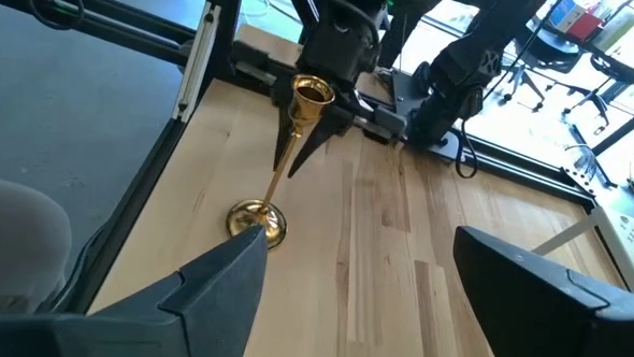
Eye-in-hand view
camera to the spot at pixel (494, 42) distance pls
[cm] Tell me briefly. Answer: That's 46.7cm.
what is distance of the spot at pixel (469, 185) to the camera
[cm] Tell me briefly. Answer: It's 57.9cm away.
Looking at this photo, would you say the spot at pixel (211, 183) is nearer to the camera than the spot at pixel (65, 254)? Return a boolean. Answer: False
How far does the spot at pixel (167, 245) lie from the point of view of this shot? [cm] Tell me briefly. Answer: It's roughly 35.0cm from the lens.
